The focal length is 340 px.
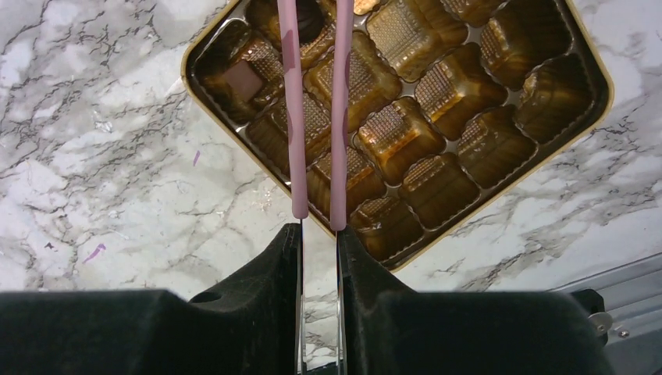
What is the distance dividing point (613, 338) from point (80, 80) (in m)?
0.516

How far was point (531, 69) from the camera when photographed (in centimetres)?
19.6

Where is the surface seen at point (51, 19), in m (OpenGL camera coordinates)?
(-0.178, 0.107, -0.211)

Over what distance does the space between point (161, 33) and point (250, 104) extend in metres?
0.084

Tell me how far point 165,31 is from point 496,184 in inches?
9.19

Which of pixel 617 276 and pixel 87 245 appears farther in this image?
pixel 617 276

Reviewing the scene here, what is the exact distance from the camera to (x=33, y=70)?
221 millimetres

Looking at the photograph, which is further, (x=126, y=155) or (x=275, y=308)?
(x=126, y=155)

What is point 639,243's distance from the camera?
298 mm

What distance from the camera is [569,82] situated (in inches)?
8.24

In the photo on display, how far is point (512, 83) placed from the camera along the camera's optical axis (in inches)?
7.65

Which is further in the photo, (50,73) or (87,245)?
(87,245)

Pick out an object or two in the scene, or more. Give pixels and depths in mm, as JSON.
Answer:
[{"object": "gold box", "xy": [595, 72], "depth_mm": 189}]

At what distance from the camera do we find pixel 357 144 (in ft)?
0.787

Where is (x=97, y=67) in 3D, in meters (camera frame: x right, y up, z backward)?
(-0.156, 0.081, -0.223)

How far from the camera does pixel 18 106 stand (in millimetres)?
229

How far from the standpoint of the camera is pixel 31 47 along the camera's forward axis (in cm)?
21.6

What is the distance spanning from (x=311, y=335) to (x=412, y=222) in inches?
6.25
